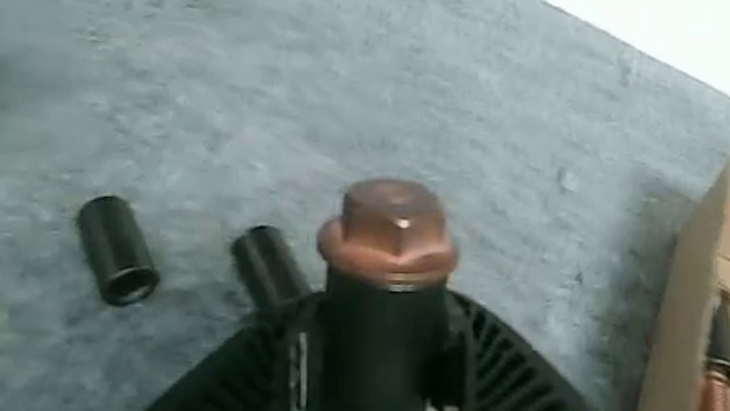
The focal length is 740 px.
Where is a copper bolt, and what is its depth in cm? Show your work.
Pixel: (388, 239)
Endpoints: (322, 228), (448, 235)
Size in pixels = √((448 − 322)² + (235 − 228)²) = 126 px
Physical size ≈ 2.0 cm
Depth = focal length × physical size ÷ size in pixels = 740 × 2.0 ÷ 126 = 11.7 cm
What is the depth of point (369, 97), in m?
0.345
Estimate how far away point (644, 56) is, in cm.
45.2
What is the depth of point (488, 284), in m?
0.276
